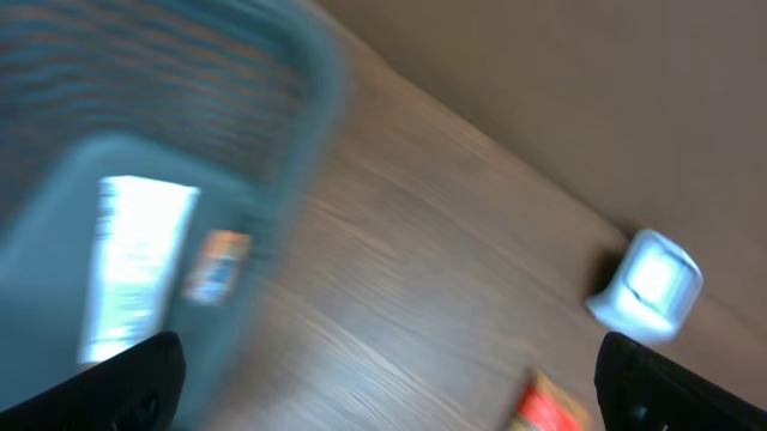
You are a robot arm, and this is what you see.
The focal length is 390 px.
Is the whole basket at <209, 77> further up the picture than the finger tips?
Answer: yes
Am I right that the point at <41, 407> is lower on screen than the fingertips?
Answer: yes
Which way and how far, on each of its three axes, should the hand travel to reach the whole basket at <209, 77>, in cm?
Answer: 14.2 to the left, then 3.6 up, then 26.0 forward
